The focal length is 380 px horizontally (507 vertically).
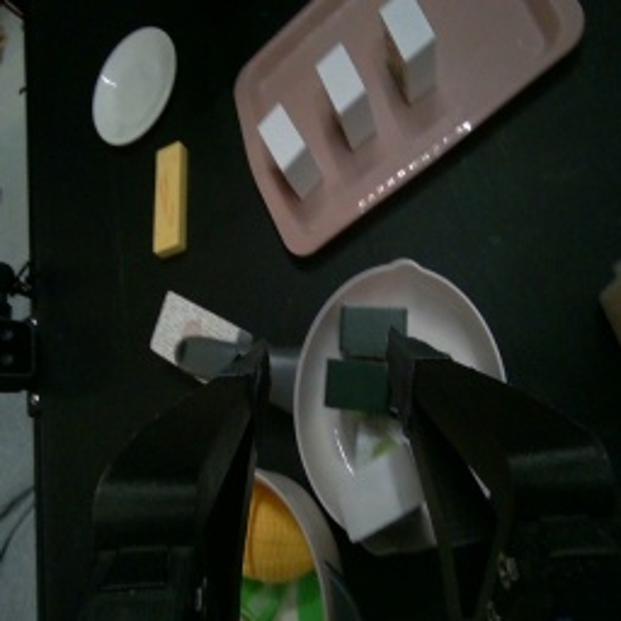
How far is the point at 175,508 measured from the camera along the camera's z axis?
2.26 inches

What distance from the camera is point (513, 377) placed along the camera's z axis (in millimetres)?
272

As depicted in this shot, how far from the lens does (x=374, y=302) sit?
30.9 centimetres

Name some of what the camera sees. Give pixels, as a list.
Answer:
- small white dish [137, 88]
- yellow bar [171, 197]
